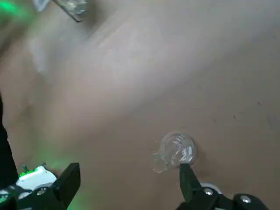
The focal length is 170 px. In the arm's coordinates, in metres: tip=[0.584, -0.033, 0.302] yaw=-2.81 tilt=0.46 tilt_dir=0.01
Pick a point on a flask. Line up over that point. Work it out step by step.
Flask: at (177, 149)
Spot straight below the gripper: (188, 129)
Gap right in the picture: about -0.029 m
Gap up in the picture: about -0.051 m
Picture right, in the arm's axes = (cos(yaw), sin(yaw)) = (cos(-2.81), sin(-2.81)) = (-0.946, -0.326)
Picture up, in the arm's axes = (-sin(yaw), cos(yaw)) = (0.326, -0.946)
Move = gap right * picture right + gap up * picture up = -0.029 * (-0.946, -0.326) + (-0.051) * (0.326, -0.946) = (0.011, 0.058) m
Target = tip + move = (0.584, -0.033) + (0.011, 0.058) = (0.595, 0.025) m
Distance to move = sqrt(0.011^2 + 0.058^2) = 0.059 m
Lined up before moving (within 0.02 m)? 0.059 >= 0.02, so no
